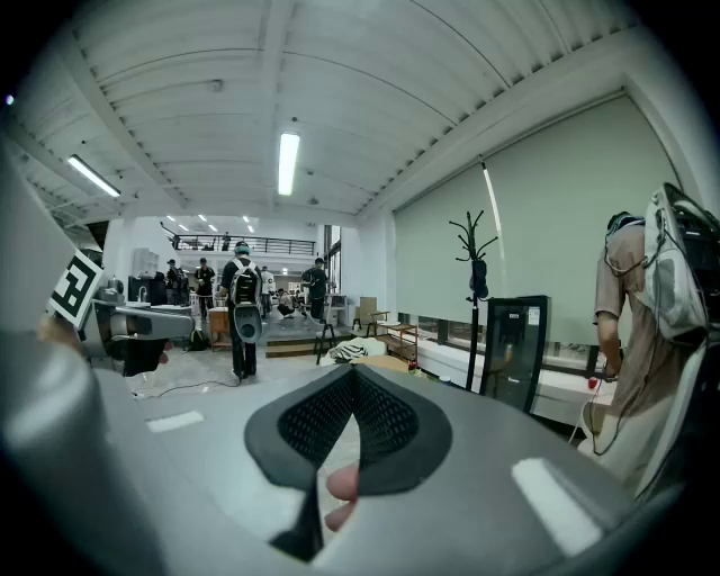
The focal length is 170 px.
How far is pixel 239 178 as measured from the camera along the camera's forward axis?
1978mm

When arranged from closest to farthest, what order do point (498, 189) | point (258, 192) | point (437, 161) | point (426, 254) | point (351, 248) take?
point (498, 189), point (437, 161), point (426, 254), point (258, 192), point (351, 248)

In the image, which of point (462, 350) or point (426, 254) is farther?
point (426, 254)

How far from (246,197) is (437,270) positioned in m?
3.232

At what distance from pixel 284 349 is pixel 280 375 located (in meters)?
0.728

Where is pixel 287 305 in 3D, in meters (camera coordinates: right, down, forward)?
(-1.945, 0.670, 4.530)

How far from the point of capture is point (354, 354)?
1962mm

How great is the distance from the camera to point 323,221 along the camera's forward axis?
3.285m

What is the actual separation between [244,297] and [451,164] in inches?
107.50

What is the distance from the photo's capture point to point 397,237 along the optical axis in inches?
106.81

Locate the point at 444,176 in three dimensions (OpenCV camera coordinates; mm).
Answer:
(1074, -1294, 1773)

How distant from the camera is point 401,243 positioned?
2633mm

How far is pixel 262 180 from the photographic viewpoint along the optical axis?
7.017ft

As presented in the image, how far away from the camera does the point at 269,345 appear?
2612mm

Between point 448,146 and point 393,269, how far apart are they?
1.843m

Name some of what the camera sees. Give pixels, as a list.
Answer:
- table (387, 363)

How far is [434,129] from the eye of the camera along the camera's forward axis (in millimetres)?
1361

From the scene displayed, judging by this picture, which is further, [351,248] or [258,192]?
[351,248]
